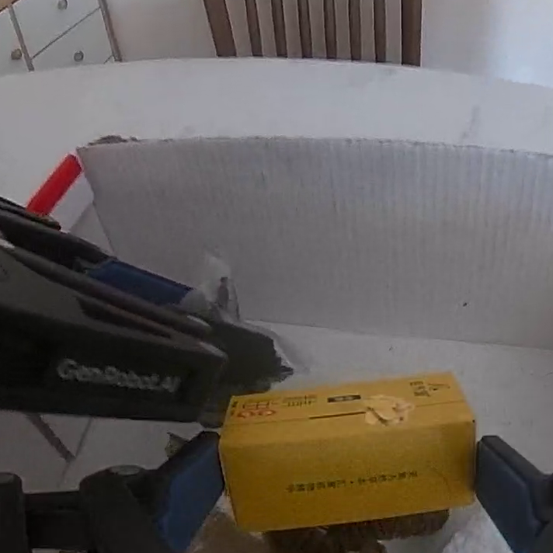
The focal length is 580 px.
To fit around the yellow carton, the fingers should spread 4 cm.
